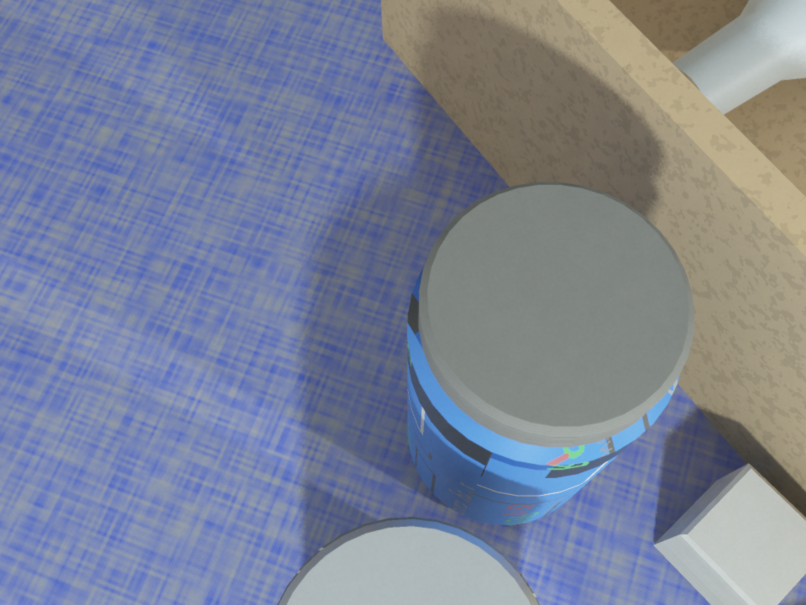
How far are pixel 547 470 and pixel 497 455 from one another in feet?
0.048

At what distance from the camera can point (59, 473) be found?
1.085ft

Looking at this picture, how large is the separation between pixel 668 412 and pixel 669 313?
0.147 metres

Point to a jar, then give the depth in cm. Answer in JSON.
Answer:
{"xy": [540, 347], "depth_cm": 20.0}

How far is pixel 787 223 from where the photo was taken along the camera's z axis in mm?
235

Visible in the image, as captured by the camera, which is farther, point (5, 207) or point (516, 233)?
point (5, 207)

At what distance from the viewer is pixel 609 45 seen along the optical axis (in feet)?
0.846

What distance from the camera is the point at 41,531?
322 mm

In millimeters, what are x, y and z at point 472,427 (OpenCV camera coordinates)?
(17, 31, 211)

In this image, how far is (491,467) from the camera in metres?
0.227

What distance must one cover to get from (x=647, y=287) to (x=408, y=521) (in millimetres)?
82

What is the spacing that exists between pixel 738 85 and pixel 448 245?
18.8cm

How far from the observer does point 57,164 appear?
382 millimetres

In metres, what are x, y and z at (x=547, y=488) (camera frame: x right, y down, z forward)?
(0.041, 0.053, 0.243)

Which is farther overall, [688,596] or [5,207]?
[5,207]

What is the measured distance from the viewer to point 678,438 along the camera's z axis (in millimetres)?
334

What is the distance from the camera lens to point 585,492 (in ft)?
1.072

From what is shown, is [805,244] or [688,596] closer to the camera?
[805,244]
